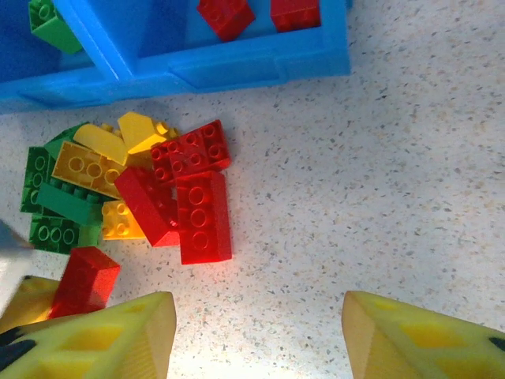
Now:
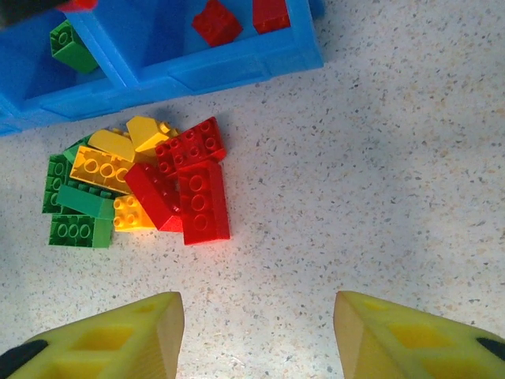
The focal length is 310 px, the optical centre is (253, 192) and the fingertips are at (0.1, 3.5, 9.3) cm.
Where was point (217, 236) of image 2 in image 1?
[219, 257]
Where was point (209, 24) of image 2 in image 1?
[217, 10]
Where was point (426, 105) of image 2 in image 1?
[463, 127]
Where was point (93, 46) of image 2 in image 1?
[79, 29]
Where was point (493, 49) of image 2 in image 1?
out of view
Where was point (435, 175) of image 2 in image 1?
[467, 208]
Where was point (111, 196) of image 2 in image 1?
[99, 200]
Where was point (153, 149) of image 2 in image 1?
[148, 151]
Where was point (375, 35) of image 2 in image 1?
[410, 39]
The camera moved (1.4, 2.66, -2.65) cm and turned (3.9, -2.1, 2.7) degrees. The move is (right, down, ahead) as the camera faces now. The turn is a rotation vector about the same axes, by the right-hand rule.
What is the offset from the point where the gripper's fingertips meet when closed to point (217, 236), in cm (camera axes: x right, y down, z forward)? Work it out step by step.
Match in image 1: (219, 257)
Lens distortion: small
With the camera's turn undone = (219, 257) rotated by (-3.9, 2.1, -2.7) degrees = (234, 280)
Disparity in y = 280 - 236 = 44 px
Pixels from centre = 280 - 192 = 88 px
Depth = (focal length * move down - pixels from centre * move ahead) / disparity = (310 * 2.66 - 88 * (-2.65)) / 44 = (824.6 - (-233.2)) / 44 = 1057.8 / 44 = 24.0 cm
Right of the camera = (x - centre x) * depth / focal length = (217 - 253) * 24.0 / 310 = -2.8 cm
Down from the camera = (y - centre y) * depth / focal length = (236 - 192) * 24.0 / 310 = 3.4 cm
Offset = (right, down, depth) - fingertips = (-2.8, 3.4, 24.0) - (0.1, 3.5, 9.3) = (-2.9, -0.1, 14.7) cm
If I closed now, would that point be between the fingertips? no
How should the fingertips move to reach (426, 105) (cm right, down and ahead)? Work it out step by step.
Match in image 1: (463, 127)
Lens distortion: small
With the camera's turn undone = (463, 127) rotated by (-3.9, 2.1, -2.7) degrees = (474, 137)
Disparity in x = 474 - 426 = 48 px
Pixels from centre = 474 - 253 = 221 px
Depth = (focal length * move right - pixels from centre * move ahead) / disparity = (310 * 1.4 - 221 * (-2.65)) / 48 = (434 - (-585.65)) / 48 = 1019.65 / 48 = 21.2 cm
Right of the camera: about 12.0 cm
Down from the camera: about -6.0 cm
Offset = (right, down, depth) - fingertips = (12.0, -6.0, 21.2) - (0.1, 3.5, 9.3) = (11.9, -9.5, 11.9) cm
If I closed now, would that point be between the fingertips? no
